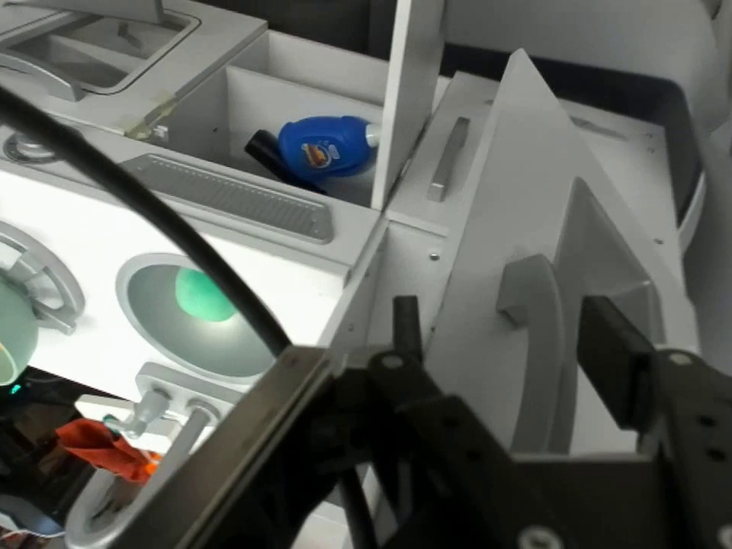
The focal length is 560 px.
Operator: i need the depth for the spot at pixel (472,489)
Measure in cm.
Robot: Somewhere near 7.7 centimeters.
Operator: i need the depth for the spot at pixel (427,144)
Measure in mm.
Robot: About 528 millimeters.
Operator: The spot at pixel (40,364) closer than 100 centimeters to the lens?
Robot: Yes.
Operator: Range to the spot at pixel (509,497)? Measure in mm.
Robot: Around 75 millimeters.
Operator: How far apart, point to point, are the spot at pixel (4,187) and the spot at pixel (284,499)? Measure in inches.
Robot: The distance is about 18.0 inches.
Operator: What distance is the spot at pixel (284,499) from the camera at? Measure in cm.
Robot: It's about 10.3 centimeters away.
